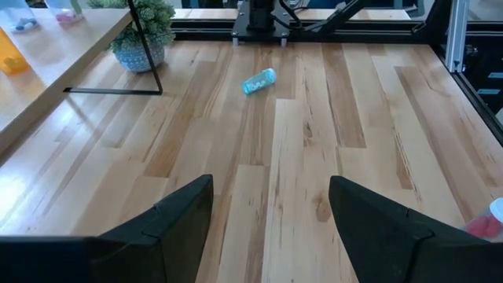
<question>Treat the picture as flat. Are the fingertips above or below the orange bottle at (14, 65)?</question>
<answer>Below</answer>
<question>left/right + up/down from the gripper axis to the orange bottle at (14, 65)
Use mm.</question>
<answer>Left by 253 mm; up by 42 mm</answer>
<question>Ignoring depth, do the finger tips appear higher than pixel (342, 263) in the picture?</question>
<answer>Yes</answer>
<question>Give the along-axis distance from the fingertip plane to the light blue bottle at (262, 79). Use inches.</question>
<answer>~14.5 in</answer>
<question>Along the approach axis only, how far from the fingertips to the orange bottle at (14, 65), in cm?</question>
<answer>~17.0 cm</answer>
